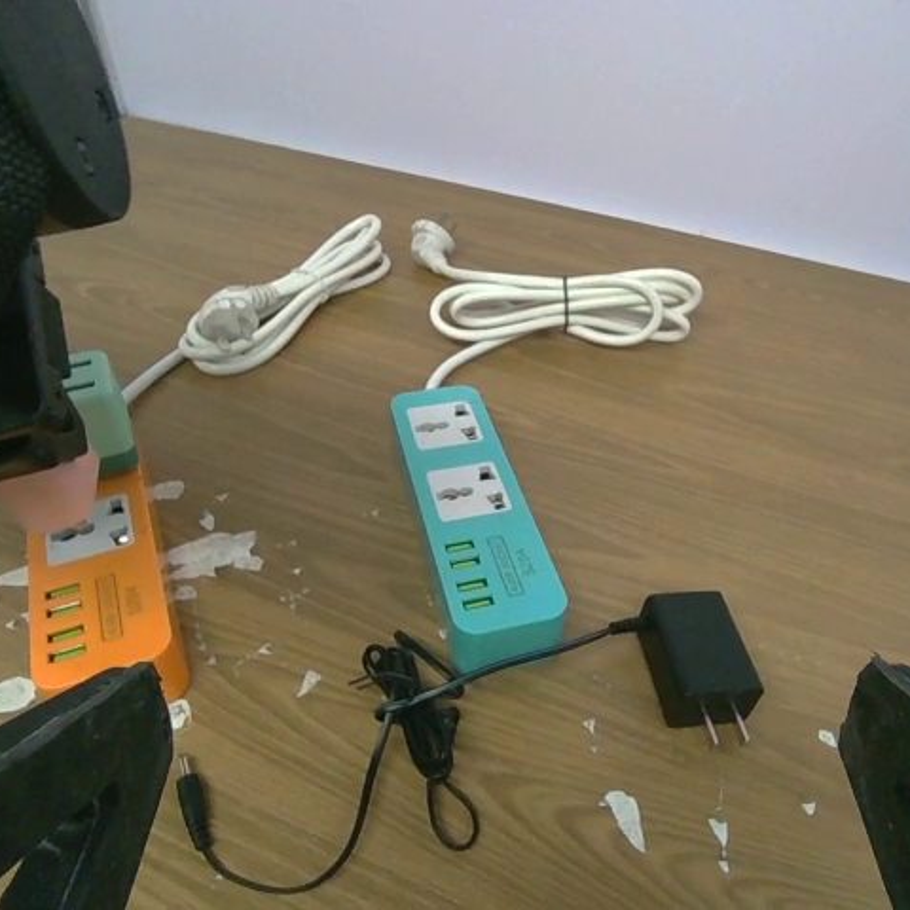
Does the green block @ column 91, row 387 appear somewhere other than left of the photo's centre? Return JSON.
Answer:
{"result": "no"}
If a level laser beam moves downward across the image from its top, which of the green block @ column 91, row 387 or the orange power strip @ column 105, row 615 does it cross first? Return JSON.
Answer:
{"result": "the green block"}
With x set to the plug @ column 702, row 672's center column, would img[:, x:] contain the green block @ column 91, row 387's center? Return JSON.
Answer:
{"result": "no"}
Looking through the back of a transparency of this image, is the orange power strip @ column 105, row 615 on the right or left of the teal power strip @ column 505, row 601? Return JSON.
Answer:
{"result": "right"}
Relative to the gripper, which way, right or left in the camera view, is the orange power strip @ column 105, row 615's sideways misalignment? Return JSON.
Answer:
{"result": "left"}
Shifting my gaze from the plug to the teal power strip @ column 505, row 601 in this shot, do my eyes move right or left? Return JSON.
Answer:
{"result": "left"}
